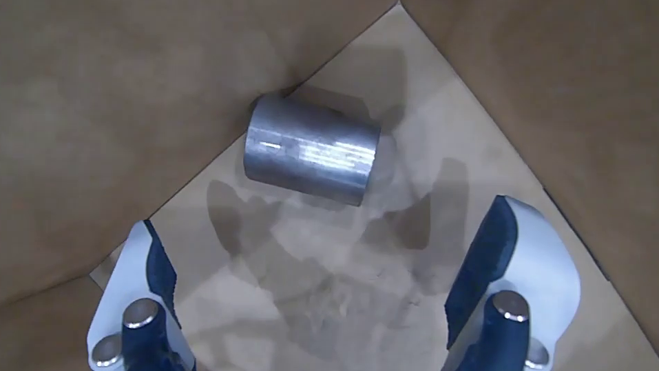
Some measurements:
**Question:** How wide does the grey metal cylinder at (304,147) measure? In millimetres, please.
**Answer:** Something like 36 mm.

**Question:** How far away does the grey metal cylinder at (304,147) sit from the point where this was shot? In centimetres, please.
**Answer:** The depth is 13.2 cm.

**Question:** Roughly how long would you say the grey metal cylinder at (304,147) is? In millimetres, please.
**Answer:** 51 mm end to end.

